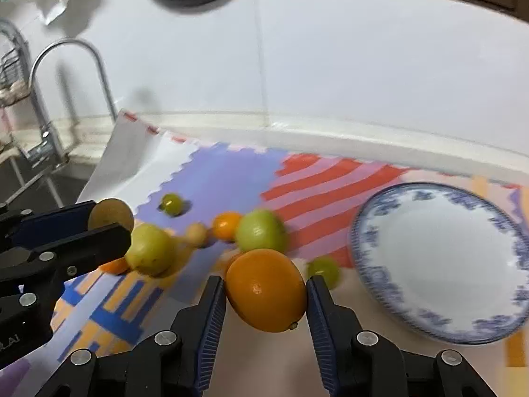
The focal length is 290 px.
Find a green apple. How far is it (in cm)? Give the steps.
Location: (260, 230)
Edges: (236, 230), (287, 231)
Apparent span = sqrt((287 - 236)**2 + (231 - 230)**2) = 51 px
True span ~ 4.6 cm
Distance = focal length * true span / apparent span = 290 * 4.6 / 51 = 26.2 cm
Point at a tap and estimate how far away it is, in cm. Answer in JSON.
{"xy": [47, 147], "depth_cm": 50.5}
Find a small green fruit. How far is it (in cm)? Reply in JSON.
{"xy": [170, 204], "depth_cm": 32.7}
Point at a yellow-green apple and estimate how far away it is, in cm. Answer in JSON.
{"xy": [150, 249], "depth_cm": 24.4}
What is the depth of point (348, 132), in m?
0.383
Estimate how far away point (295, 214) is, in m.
0.323
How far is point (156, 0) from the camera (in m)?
0.344
